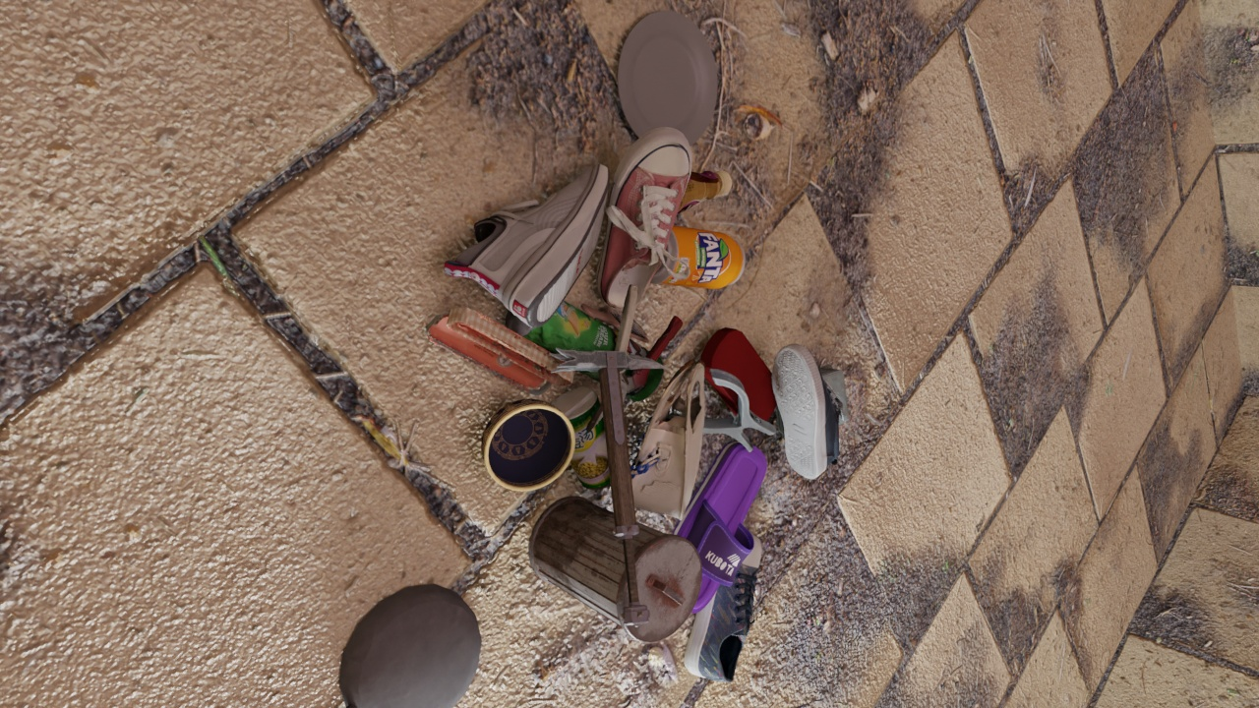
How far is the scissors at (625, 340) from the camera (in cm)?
112.3
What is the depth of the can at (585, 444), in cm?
115.8
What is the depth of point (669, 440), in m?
1.135
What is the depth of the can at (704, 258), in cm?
122.0
